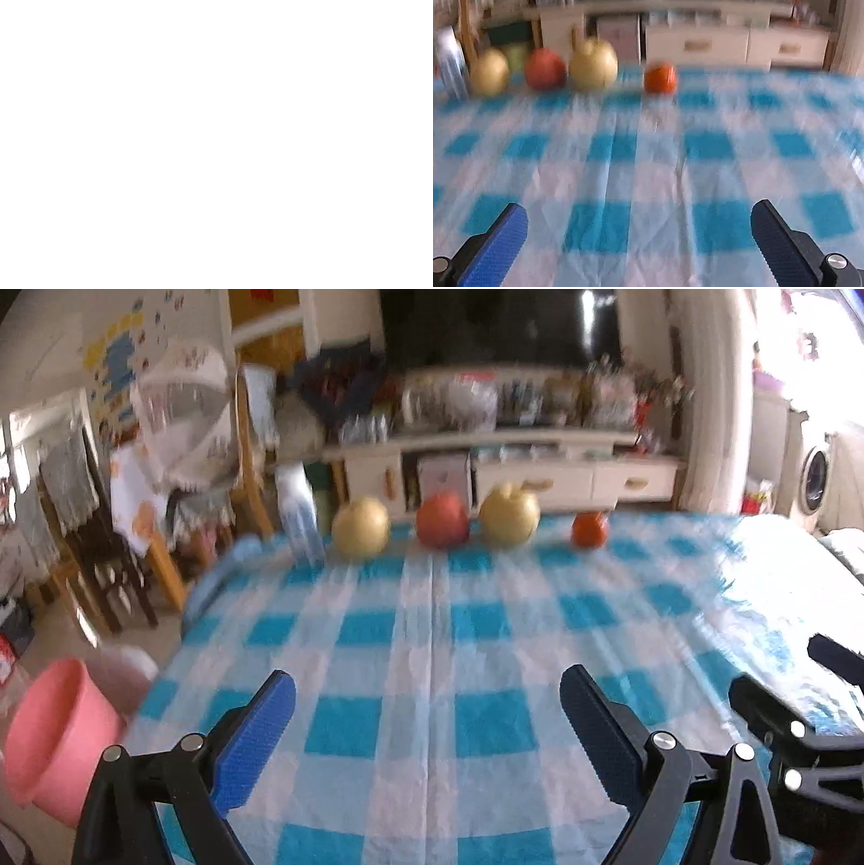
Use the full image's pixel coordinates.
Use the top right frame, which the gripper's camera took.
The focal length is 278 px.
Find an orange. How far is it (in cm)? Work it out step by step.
Pixel: (660, 77)
Edge pixels: (660, 62), (661, 95)
Size in the image = sqrt((661 - 660)**2 + (95 - 62)**2) = 33 px
Physical size ~ 5.0 cm
Distance from the camera = focal length * physical size / size in the image = 278 * 5.0 / 33 = 42.1 cm
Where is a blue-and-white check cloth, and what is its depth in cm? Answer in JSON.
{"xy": [640, 190], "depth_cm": 26.6}
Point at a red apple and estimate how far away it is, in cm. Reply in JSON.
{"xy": [545, 69], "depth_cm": 42.9}
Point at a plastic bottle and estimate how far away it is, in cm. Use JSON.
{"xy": [453, 71], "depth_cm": 41.9}
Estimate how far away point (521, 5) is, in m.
1.387
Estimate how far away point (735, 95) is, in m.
0.417
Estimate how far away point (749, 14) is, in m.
1.341
